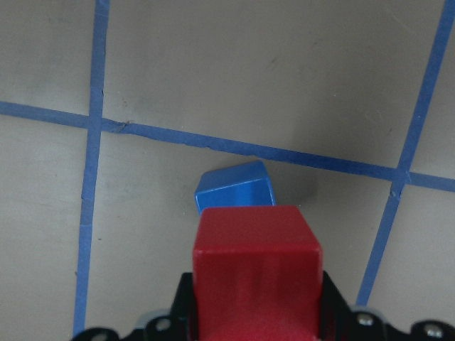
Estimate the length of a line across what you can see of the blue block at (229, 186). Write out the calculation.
Physical size: about 4.9 cm
Endpoints: (194, 191), (271, 181)
Apparent size = sqrt((271 - 194)^2 + (191 - 181)^2) = 78 px
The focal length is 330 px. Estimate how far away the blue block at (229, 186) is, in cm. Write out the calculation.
Distance = focal length * physical size / apparent size = 330 * 4.9 / 78 = 20.7 cm
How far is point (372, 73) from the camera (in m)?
0.237
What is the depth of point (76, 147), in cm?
25.4
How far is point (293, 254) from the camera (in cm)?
12.6
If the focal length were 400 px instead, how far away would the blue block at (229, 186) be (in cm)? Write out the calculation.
Distance = focal length * physical size / apparent size = 400 * 4.9 / 78 = 25.1 cm
